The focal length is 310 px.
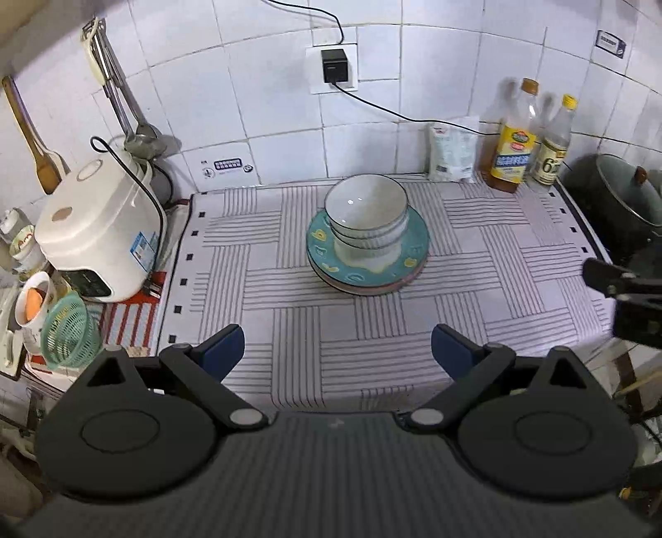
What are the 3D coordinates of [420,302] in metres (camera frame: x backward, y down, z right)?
(-0.449, 0.064, 0.133)

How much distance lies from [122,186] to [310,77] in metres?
0.355

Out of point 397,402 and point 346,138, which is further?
point 346,138

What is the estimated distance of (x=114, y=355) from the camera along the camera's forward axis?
3.04 inches

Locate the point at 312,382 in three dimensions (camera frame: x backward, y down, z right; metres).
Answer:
(-0.393, 0.165, -0.028)

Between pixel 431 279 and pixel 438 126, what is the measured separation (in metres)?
0.290

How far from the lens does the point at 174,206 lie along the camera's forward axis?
0.622 m

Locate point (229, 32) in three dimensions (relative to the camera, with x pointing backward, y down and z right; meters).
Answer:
(-0.365, -0.356, -0.162)

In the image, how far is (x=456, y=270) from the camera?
477mm

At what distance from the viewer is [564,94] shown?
1.463 ft

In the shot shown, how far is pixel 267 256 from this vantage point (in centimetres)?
52.2

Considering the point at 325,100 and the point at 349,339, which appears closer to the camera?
the point at 349,339

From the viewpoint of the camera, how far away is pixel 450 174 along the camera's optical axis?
56.6cm

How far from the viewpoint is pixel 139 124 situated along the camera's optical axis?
46.5 centimetres

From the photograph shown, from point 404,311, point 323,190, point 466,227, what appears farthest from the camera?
point 323,190

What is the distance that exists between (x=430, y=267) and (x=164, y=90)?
0.558m

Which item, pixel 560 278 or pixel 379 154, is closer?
pixel 560 278

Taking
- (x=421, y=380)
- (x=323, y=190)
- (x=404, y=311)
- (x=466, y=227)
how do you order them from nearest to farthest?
(x=421, y=380) → (x=404, y=311) → (x=466, y=227) → (x=323, y=190)

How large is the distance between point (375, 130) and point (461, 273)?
1.008 ft

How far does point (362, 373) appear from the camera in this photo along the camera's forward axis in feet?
1.298

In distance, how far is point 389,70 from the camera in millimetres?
446

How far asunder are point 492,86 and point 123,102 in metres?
0.688

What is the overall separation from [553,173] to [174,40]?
30.45 inches
